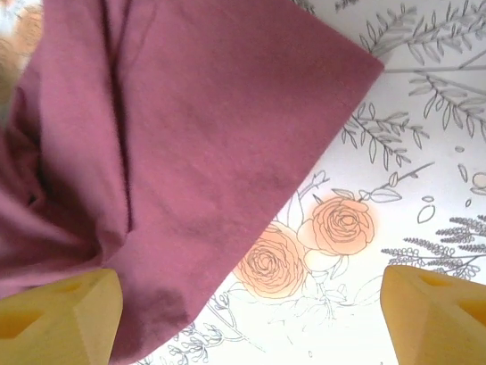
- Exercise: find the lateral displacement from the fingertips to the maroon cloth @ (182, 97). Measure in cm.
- 3.4 centimeters left
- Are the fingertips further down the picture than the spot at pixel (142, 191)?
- yes
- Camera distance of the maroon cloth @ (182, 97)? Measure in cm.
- 18.0 centimeters
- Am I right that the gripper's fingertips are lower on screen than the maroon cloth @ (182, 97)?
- yes
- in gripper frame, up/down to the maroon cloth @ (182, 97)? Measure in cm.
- 2.0 centimeters up
